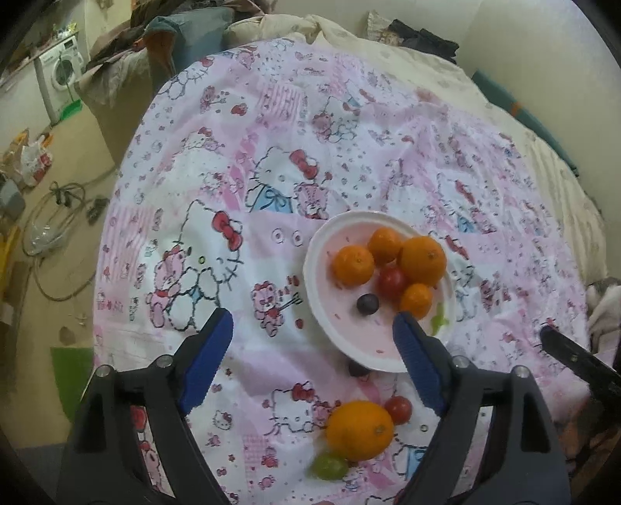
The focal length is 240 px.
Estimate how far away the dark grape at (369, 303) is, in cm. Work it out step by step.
Actual span: about 2.6 cm
Edges: (356, 307), (379, 301)
Apparent span = sqrt((379 - 356)^2 + (307 - 301)^2) = 24 px
Distance = focal length * actual span / apparent span = 240 * 2.6 / 24 = 26.0 cm
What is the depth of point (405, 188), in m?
0.36
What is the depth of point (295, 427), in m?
0.17
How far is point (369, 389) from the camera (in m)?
0.21
